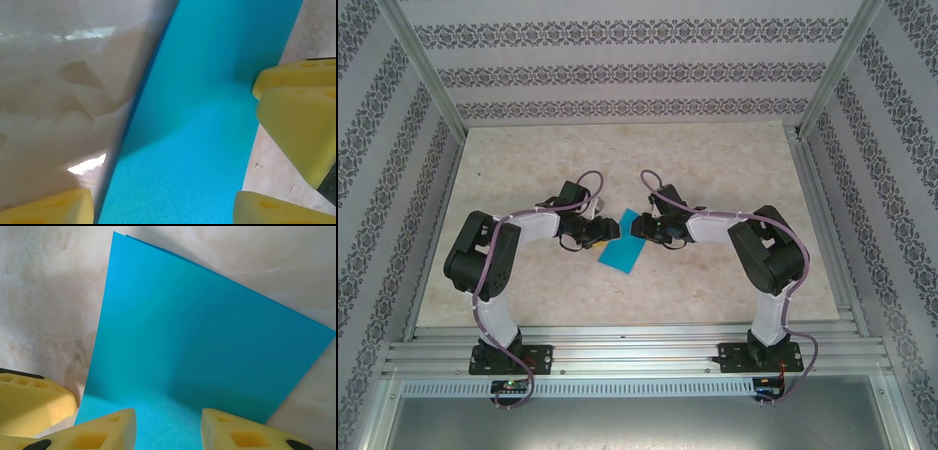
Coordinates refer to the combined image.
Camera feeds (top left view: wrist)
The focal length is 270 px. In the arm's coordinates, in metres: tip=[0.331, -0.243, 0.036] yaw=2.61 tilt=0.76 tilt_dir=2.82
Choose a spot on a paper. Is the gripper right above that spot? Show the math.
Paper: at (193, 143)
Spot straight below the gripper: (131, 180)
Offset right in the image ≈ 0.034 m
Offset up in the image ≈ 0.005 m
Image right, in the arm's axes = (cos(yaw), sin(yaw)) = (cos(2.61), sin(2.61)) = (-0.862, 0.507)
Image up, in the arm's axes = (-sin(yaw), cos(yaw)) = (-0.507, -0.862)
Move = offset right × image right + offset up × image up = 0.034 × (-0.862, 0.507) + 0.005 × (-0.507, -0.862) = (-0.032, 0.013) m
New position = tip + move = (0.331, -0.243) + (-0.032, 0.013) = (0.299, -0.230) m
Length of the move = √((-0.032)² + 0.013²) = 0.035 m
Lined up (within 0.02 m)? 0.035 ≥ 0.02, so no
